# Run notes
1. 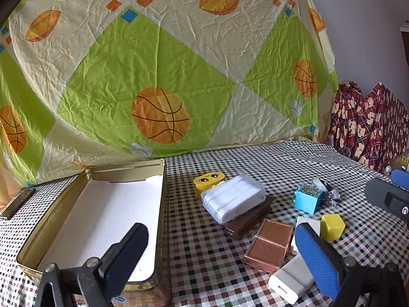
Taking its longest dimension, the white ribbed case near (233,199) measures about 8.2 centimetres.
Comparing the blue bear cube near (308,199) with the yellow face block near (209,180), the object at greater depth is the yellow face block.
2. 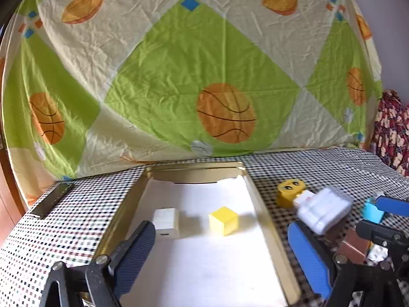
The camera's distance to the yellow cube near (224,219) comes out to 22.8 centimetres.
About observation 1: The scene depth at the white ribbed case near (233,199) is 22.7 centimetres.
